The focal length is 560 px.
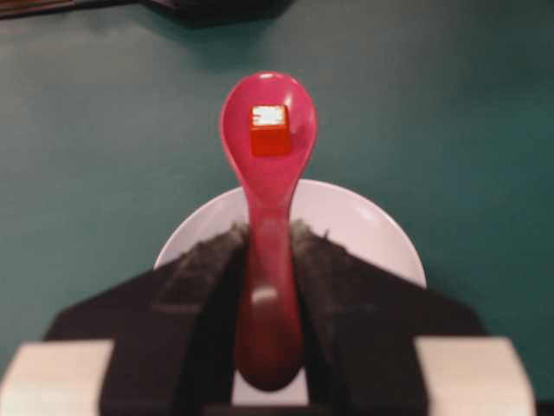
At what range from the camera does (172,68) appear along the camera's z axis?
55.9 centimetres

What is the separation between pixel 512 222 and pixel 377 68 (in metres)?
0.21

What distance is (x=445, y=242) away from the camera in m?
0.40

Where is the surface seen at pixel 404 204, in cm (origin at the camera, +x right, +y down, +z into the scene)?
(9.9, -0.9, 42.7)

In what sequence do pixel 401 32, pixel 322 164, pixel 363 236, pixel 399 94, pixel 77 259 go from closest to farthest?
pixel 363 236 → pixel 77 259 → pixel 322 164 → pixel 399 94 → pixel 401 32

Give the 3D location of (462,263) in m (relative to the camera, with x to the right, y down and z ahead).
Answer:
(0.131, 0.033, 0.390)

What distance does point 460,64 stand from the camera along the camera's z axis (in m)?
0.53

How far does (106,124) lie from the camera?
1.673ft

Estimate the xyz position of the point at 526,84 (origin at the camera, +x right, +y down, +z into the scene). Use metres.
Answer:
(0.228, -0.118, 0.505)

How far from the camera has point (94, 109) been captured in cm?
52.4

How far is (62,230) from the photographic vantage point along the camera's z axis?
433 millimetres

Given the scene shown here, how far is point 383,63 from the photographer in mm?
539

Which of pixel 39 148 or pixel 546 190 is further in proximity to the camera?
pixel 39 148

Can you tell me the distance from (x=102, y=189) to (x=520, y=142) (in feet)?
1.13

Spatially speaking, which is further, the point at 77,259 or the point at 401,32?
the point at 401,32

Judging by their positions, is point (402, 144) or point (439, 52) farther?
point (439, 52)

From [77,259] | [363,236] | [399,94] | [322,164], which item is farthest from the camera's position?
[399,94]

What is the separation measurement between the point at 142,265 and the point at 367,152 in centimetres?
20.2

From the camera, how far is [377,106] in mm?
500

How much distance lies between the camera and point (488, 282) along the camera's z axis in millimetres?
379

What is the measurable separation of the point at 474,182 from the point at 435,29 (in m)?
0.21

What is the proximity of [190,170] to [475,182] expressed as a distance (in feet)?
0.75

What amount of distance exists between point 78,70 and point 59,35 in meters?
0.08
